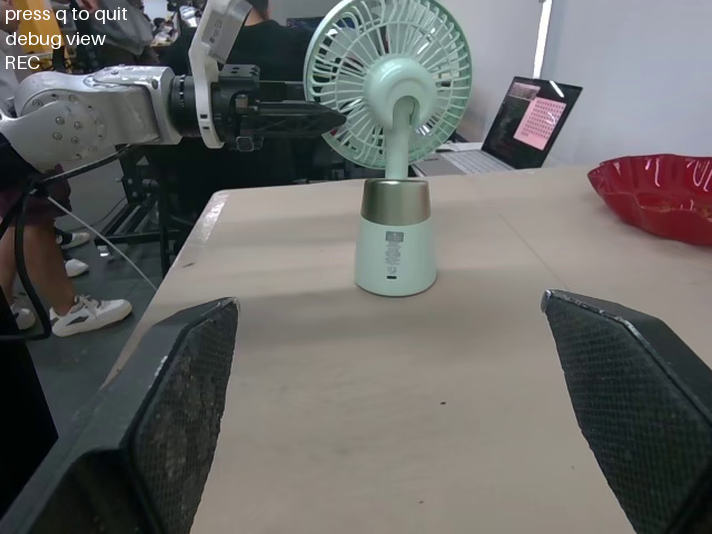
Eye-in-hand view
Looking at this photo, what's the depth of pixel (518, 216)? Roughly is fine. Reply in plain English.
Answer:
The distance between the lens and pixel (518, 216) is 21in.
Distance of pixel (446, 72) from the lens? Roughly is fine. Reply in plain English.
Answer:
In this image, the depth of pixel (446, 72) is roughly 14in.
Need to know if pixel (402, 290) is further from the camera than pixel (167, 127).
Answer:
yes
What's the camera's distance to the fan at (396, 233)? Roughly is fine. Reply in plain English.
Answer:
Looking through the camera, the fan at (396, 233) is about 15in away.
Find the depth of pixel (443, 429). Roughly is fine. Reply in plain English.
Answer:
Seen from the camera, pixel (443, 429) lies at a depth of 10in.
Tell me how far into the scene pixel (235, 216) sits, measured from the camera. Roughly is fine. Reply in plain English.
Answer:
In this image, the depth of pixel (235, 216) is roughly 22in.
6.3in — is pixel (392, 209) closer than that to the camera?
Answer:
no
